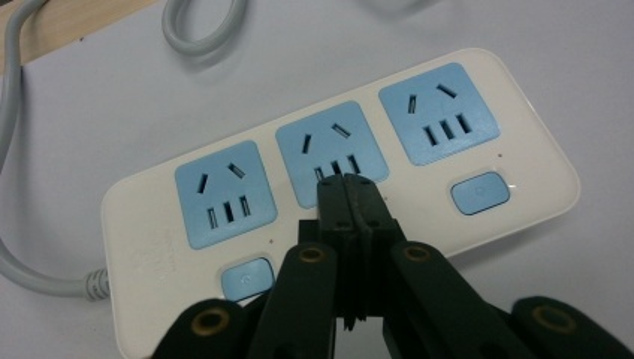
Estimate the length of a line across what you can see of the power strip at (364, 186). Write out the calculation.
Actual span ≈ 16.4 cm
Edges: (110, 280), (540, 121)
Span in the image = sqrt((540 - 110)^2 + (280 - 121)^2) = 458 px
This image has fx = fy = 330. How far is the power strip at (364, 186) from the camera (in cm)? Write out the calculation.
Depth = focal length * actual span / span in the image = 330 * 16.4 / 458 = 11.8 cm
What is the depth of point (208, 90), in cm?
17.4
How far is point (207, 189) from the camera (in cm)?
12.2
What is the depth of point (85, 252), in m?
0.15
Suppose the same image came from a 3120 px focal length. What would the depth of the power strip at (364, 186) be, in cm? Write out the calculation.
Depth = focal length * actual span / span in the image = 3120 * 16.4 / 458 = 111.7 cm
